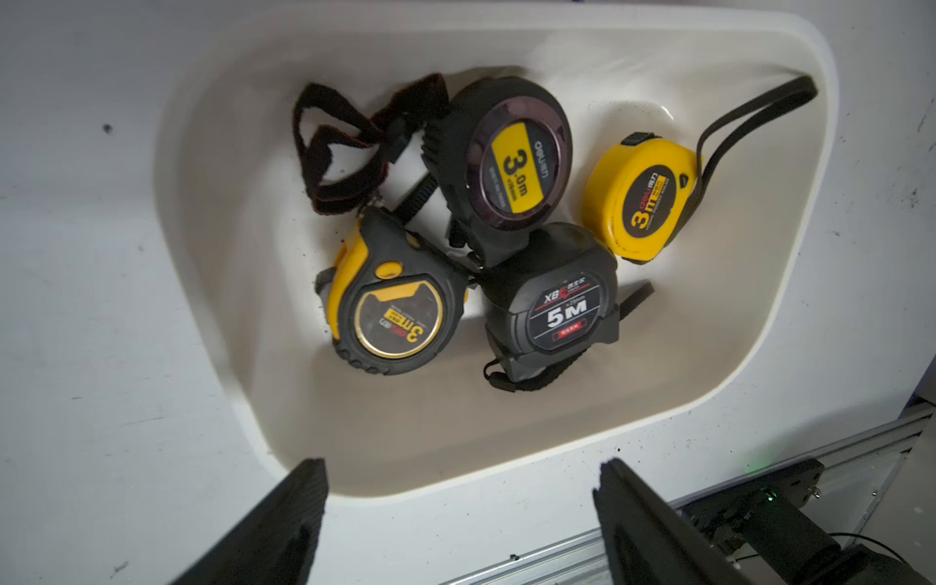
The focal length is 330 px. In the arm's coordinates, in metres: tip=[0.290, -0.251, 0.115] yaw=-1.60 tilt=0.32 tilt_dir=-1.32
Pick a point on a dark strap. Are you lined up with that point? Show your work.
Dark strap: pixel (785, 98)
Where the gripper would land: (420, 346)
Offset right in the picture ≈ 0.144 m
Offset up in the picture ≈ 0.099 m
Picture right, in the arm's axes = (cos(yaw), sin(yaw)) = (cos(-1.60), sin(-1.60)) = (-0.029, -1.000)
Picture up, in the arm's axes = (-sin(yaw), cos(yaw)) = (1.000, -0.029)
Move = offset right * picture right + offset up * picture up = 0.144 * (-0.029, -1.000) + 0.099 * (1.000, -0.029) = (0.095, -0.147) m
Target = tip + move = (0.290, -0.251) + (0.095, -0.147) = (0.385, -0.398) m
Length of the move = sqrt(0.095^2 + (-0.147)^2) = 0.175 m
Lined up (within 0.02 m)? 0.175 >= 0.02, so no
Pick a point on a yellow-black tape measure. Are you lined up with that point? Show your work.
Yellow-black tape measure: pixel (648, 181)
Where the gripper would land: (420, 346)
Offset right in the picture ≈ 0.117 m
Offset up in the picture ≈ 0.067 m
Picture right, in the arm's axes = (cos(yaw), sin(yaw)) = (cos(-1.60), sin(-1.60)) = (-0.029, -1.000)
Picture up, in the arm's axes = (-sin(yaw), cos(yaw)) = (1.000, -0.029)
Move = offset right * picture right + offset up * picture up = 0.117 * (-0.029, -1.000) + 0.067 * (1.000, -0.029) = (0.064, -0.119) m
Target = tip + move = (0.290, -0.251) + (0.064, -0.119) = (0.354, -0.370) m
Length of the move = sqrt(0.064^2 + (-0.119)^2) = 0.135 m
Lined up (within 0.02 m)? 0.135 >= 0.02, so no
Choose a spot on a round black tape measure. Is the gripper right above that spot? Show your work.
Round black tape measure: pixel (391, 291)
Where the gripper would land: (420, 346)
Offset right in the picture ≈ -0.011 m
Offset up in the picture ≈ 0.028 m
Picture right, in the arm's axes = (cos(yaw), sin(yaw)) = (cos(-1.60), sin(-1.60)) = (-0.029, -1.000)
Picture up, in the arm's axes = (-sin(yaw), cos(yaw)) = (1.000, -0.029)
Move = offset right * picture right + offset up * picture up = -0.011 * (-0.029, -1.000) + 0.028 * (1.000, -0.029) = (0.028, 0.010) m
Target = tip + move = (0.290, -0.251) + (0.028, 0.010) = (0.318, -0.241) m
Length of the move = sqrt(0.028^2 + 0.010^2) = 0.030 m
Lined up (within 0.02 m)? 0.030 >= 0.02, so no
